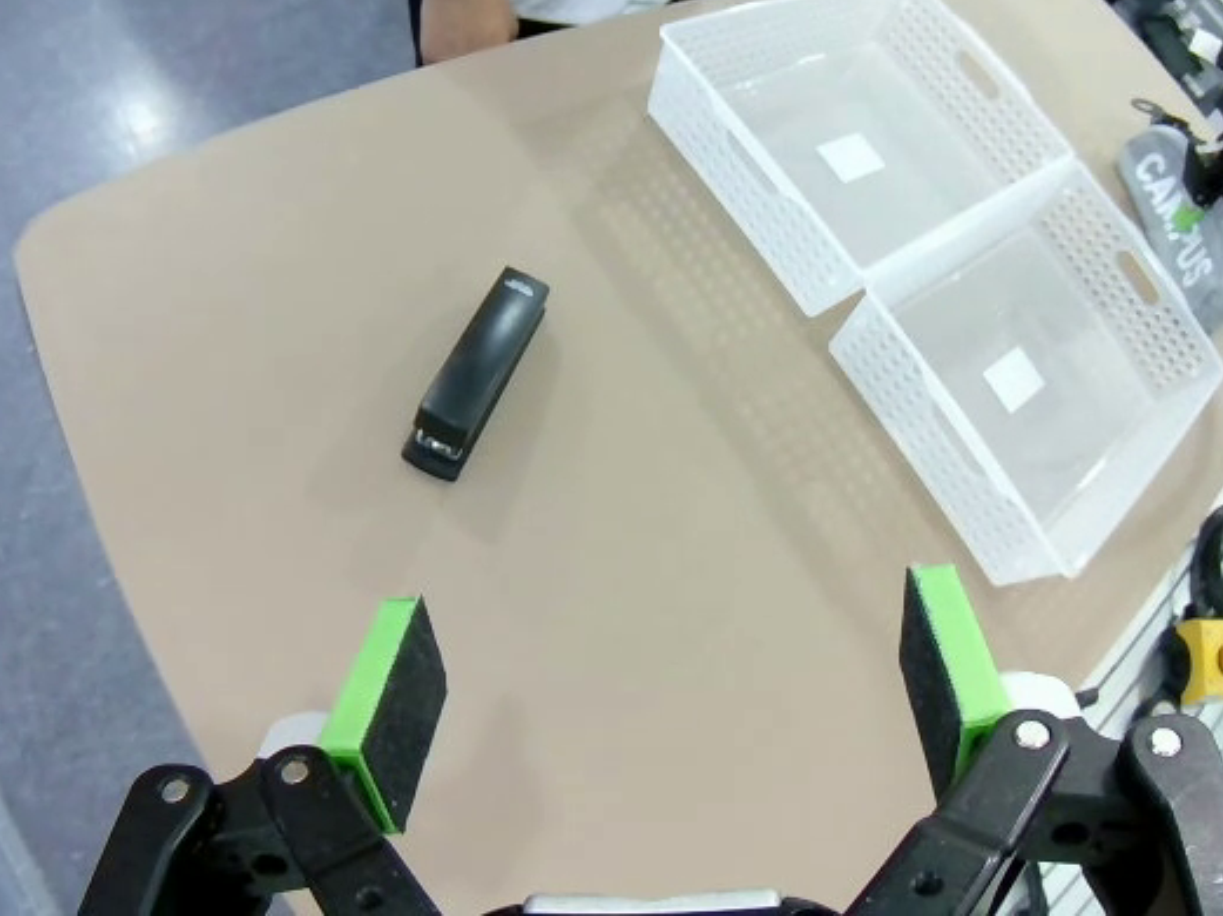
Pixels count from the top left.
> Length of the stapler (longest side)?
4.7 inches.
> Is the width of the stapler above 0.83 inches?
Yes.
> Which has the larger distance to the camera, the pouch or the stapler?
The pouch.
